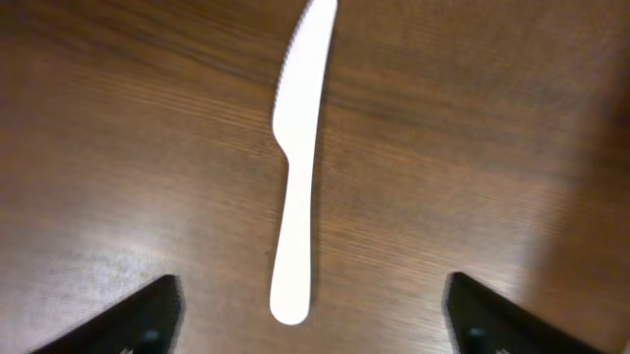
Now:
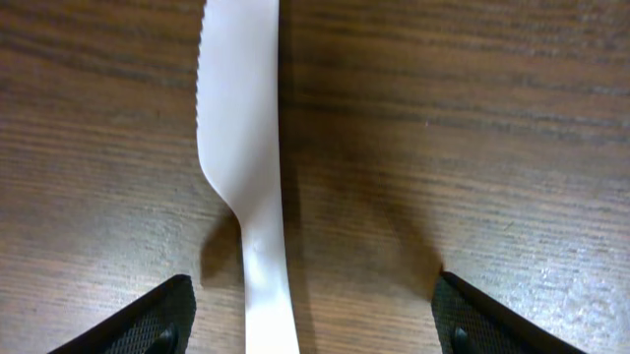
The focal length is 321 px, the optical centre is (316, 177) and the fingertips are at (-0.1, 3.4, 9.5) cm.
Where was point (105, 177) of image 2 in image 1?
[212, 130]
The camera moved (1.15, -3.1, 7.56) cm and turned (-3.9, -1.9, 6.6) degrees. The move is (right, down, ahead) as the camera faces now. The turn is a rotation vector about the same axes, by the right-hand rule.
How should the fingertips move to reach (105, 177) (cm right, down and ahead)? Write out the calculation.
In image 1: (212, 130)
Lens distortion: small
Corrected for the turn = (212, 130) rotated by (3.9, 1.9, -6.6) degrees = (217, 120)
Shift in x = 217 - 105 = 112 px
Pixels from centre = 217 - 316 = -99 px
Depth = (focal length · move right - pixels from centre · move ahead) / shift = (321 · 1.15 - (-99) · 7.56) / 112 = (369.15 - (-748.44)) / 112 = 1117.59 / 112 = 10.0 cm
Right of the camera = (x - centre x) · depth / focal length = (105 - 316) · 10.0 / 321 = -6.6 cm
Down from the camera = (y - centre y) · depth / focal length = (177 - 177) · 10.0 / 321 = 0.0 cm
Offset = (right, down, depth) - fingertips = (-6.6, 0.0, 10.0) - (-0.1, 3.4, 9.5) = (-6.5, -3.4, 0.5) cm
Would closing now pinch that exact spot? no
